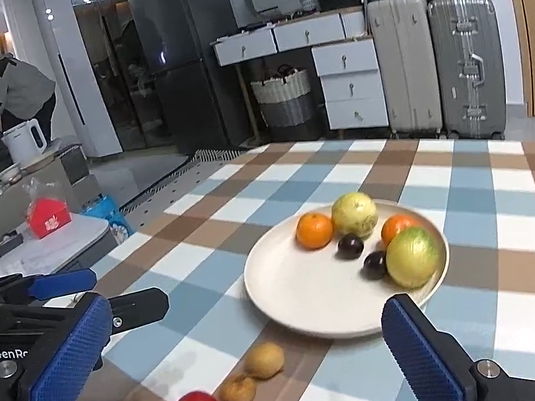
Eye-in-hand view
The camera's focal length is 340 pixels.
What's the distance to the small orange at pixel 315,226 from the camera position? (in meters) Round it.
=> 0.38 meters
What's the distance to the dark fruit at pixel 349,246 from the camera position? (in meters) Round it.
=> 0.34 meters
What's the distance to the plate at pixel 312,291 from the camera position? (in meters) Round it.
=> 0.33 meters
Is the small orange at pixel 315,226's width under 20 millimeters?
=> No
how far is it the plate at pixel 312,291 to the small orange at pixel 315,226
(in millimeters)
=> 81 millimeters
